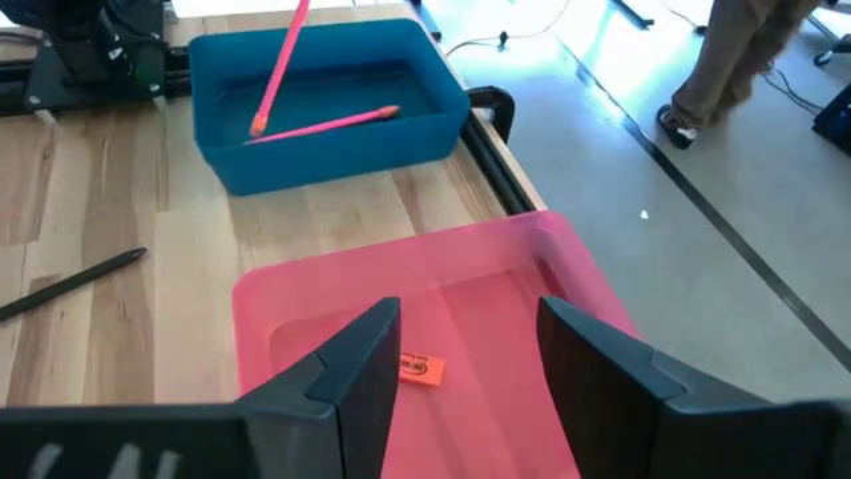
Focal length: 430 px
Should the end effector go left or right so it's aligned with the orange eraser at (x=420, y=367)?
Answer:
Pretty sure it's left.
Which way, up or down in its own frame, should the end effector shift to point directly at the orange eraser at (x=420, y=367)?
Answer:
Go down.
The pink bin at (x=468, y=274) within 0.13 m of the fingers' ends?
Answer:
no
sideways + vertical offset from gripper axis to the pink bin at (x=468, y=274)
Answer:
It's 0.7 in to the right and 4.2 in down.
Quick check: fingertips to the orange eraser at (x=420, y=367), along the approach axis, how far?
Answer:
Still 6.9 in.
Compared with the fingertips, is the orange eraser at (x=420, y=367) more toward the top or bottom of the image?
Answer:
The orange eraser at (x=420, y=367) is closer to the bottom edge than the fingertips.
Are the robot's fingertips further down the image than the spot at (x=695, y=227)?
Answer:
Yes.
